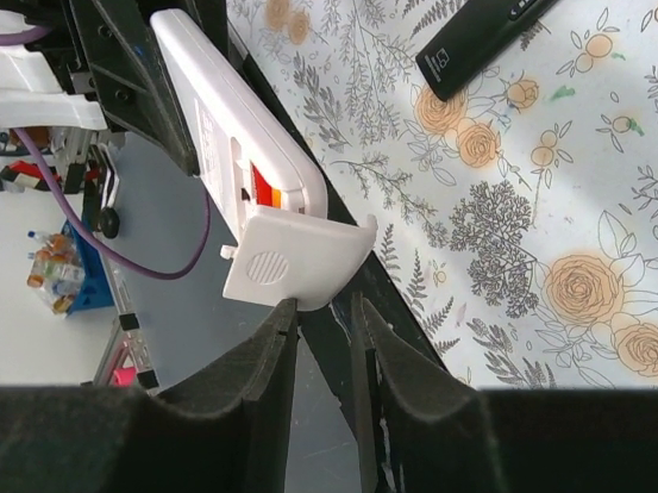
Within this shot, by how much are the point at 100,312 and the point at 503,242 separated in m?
2.54

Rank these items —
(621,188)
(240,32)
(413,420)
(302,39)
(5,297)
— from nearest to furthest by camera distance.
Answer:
(413,420), (621,188), (302,39), (240,32), (5,297)

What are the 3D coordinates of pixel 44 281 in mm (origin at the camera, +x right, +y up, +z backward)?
(-1348, -166, -2198)

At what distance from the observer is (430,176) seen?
32.3 centimetres

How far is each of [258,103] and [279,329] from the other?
0.243 ft

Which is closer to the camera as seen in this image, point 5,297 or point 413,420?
point 413,420

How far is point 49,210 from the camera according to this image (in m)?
2.53

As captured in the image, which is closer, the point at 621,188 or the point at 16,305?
the point at 621,188

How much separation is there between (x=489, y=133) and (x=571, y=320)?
0.12 metres

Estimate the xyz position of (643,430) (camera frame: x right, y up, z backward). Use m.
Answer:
(0.022, -0.013, -0.032)

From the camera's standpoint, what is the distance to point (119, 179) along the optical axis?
2.609 feet

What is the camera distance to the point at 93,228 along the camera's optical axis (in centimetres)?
87.9

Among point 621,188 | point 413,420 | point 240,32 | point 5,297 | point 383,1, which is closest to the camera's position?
point 413,420

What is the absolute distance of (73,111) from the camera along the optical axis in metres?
0.38

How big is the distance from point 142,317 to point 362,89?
0.57m

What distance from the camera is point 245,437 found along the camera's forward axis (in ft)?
0.20

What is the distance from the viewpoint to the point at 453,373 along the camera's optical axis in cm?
32.0

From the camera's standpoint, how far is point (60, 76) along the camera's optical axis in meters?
0.33

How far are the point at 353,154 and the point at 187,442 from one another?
0.34m

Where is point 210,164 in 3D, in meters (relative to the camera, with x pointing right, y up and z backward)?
(-0.044, 0.030, -0.174)

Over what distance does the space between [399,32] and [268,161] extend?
0.831 feet

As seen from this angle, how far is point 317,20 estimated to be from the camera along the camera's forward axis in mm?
397

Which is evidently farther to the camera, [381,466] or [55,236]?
[55,236]
